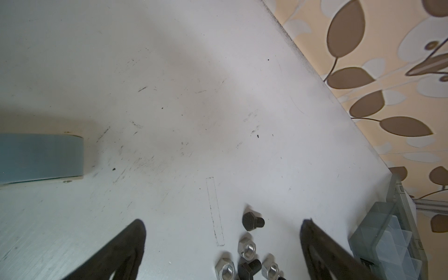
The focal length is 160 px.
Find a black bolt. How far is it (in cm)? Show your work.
Pixel: (252, 222)
Edge pixels: (242, 223), (261, 217)
Apparent span = √((261 - 242)² + (223 - 217)²) = 20 px
True span ≈ 3.0 cm
Distance from the camera = focal length · true span / apparent span = 160 · 3.0 / 20 = 24.0 cm
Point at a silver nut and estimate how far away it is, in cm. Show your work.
Pixel: (224, 268)
Edge pixels: (215, 268), (235, 268)
Apparent span = 235 - 215 = 20 px
True span ≈ 2.6 cm
Distance from the camera = focal length · true span / apparent span = 160 · 2.6 / 20 = 20.8 cm
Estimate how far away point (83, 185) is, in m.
0.159
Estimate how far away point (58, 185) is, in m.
0.150
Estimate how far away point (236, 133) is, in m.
0.262
